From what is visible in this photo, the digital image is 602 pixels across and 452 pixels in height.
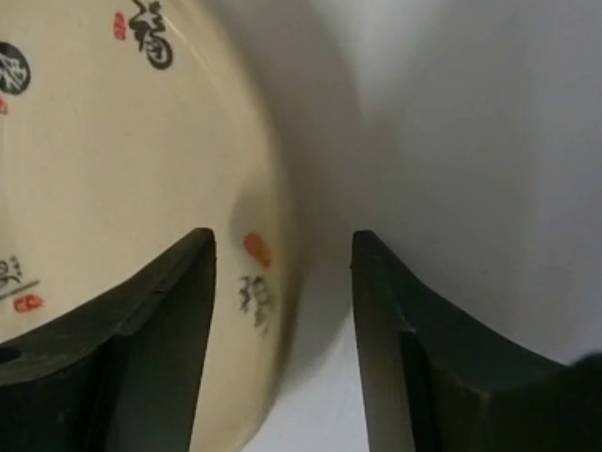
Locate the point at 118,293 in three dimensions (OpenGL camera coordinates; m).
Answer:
(-0.030, -0.011, -0.104)

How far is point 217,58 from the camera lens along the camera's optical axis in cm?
14.1

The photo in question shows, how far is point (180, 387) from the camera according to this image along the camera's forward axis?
0.115 metres

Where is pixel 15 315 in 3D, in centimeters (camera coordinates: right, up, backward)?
(-9.6, -3.0, -21.4)

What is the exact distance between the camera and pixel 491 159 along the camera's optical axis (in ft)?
0.423

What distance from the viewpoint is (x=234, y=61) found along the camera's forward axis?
141 millimetres

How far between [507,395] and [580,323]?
0.094 m

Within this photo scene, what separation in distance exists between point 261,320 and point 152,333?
0.061 meters

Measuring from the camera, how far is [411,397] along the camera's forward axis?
0.072 meters

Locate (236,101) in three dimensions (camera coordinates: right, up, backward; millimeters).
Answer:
(-15, 29, -142)

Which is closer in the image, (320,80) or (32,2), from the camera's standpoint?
(320,80)

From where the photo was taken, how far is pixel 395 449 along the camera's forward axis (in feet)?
0.278

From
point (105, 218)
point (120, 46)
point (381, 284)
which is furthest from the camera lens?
point (105, 218)

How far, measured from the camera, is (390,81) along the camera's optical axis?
0.136 metres

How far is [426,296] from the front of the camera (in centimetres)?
10.2

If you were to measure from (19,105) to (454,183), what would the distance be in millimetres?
134

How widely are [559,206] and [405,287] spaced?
4.1 cm

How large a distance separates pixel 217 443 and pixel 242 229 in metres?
0.060

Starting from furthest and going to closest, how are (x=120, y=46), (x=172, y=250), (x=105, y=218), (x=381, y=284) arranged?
(x=105, y=218), (x=120, y=46), (x=172, y=250), (x=381, y=284)

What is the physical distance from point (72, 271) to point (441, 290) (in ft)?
0.388

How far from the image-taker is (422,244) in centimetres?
14.2

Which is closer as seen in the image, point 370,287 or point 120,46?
point 370,287
